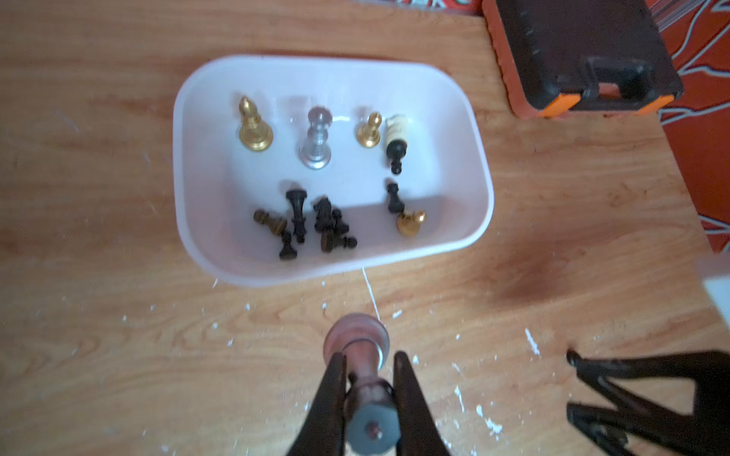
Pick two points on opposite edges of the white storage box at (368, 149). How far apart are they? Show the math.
Physical span ~ 24.6 cm
Edges: (174, 184), (477, 130)
Span in the image = sqrt((477 - 174)**2 + (184 - 130)**2) = 308 px
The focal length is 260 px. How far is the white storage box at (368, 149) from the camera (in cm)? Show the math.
Depth = focal length * physical span / span in the image = 260 * 24.6 / 308 = 20.8 cm
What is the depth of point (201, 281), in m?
0.215
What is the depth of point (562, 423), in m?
0.267
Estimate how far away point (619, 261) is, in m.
0.338
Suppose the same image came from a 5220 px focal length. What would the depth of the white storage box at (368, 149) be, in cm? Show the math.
Depth = focal length * physical span / span in the image = 5220 * 24.6 / 308 = 416.9 cm
